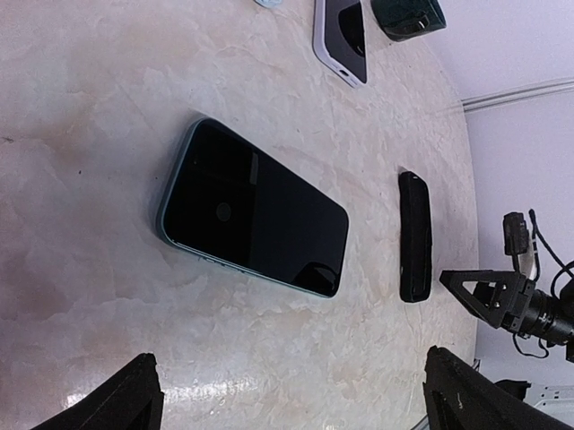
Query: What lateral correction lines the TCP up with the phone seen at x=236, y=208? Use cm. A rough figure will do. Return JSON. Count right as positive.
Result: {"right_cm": -3}
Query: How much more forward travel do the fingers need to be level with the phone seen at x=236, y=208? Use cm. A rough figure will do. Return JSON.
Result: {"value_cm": 9}
